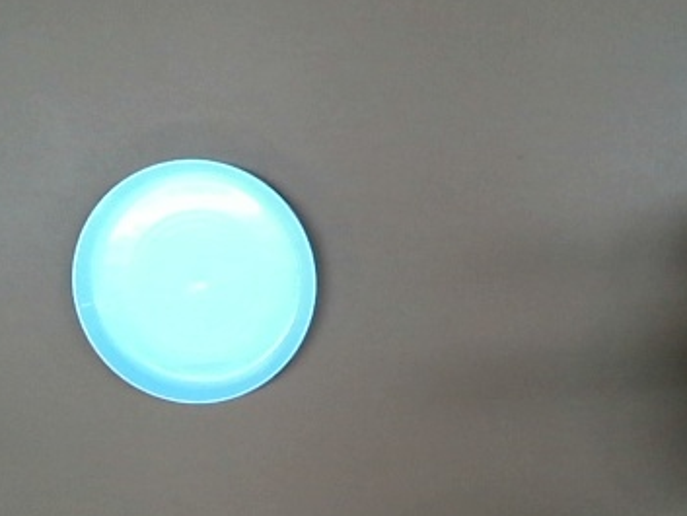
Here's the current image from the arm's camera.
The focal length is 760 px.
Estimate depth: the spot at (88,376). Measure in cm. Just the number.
59.9
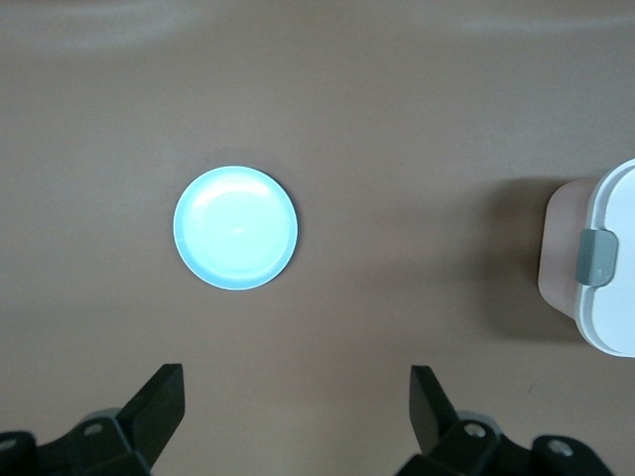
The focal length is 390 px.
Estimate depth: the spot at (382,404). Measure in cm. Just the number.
62.6
